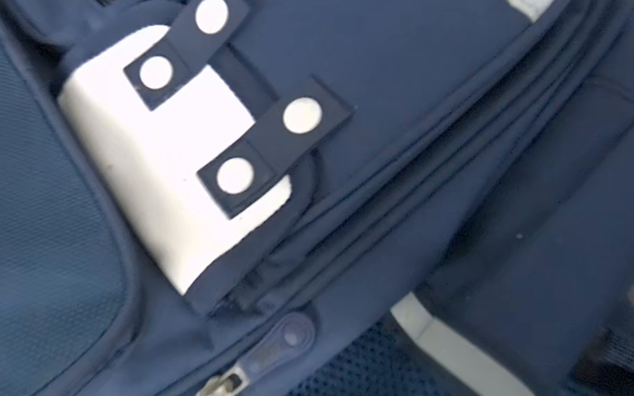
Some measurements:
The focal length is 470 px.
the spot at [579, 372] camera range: 0.194 m.
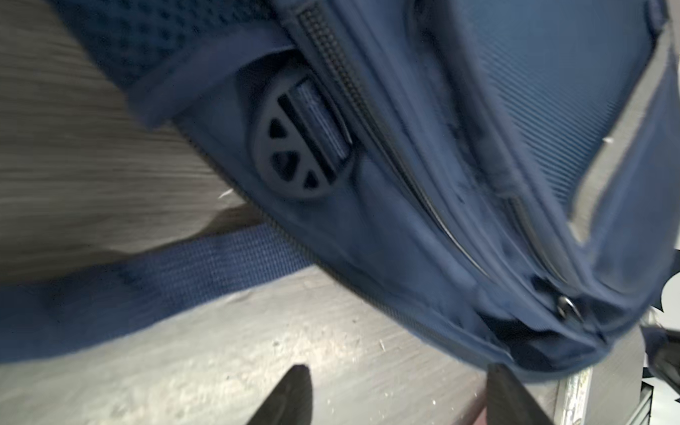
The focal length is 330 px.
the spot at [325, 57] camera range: 0.093 m.
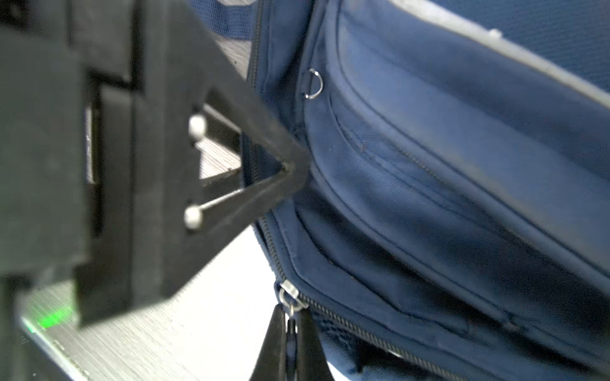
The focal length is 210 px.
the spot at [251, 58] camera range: 0.098 m.
